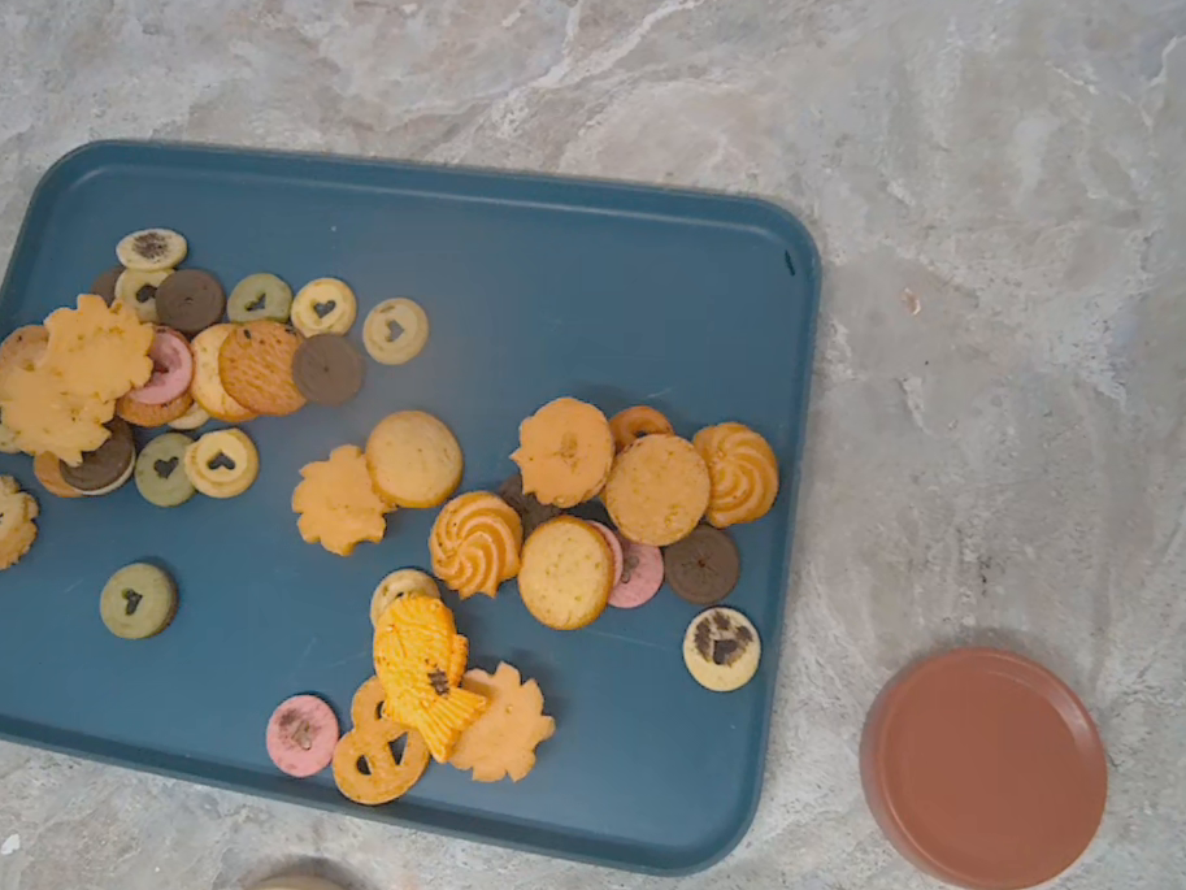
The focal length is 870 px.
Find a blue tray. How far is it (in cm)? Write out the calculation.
Position in the image: (618, 294)
Endpoints: (313, 805), (402, 164)
Apparent span = √((402 - 313)² + (805 - 164)²) = 647 px
True span ≈ 27.6 cm
Depth = focal length × true span / apparent span = 870 × 27.6 / 647 = 37.1 cm
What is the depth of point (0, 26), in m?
0.47
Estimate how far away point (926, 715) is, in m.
0.32
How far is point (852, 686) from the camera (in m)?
0.35
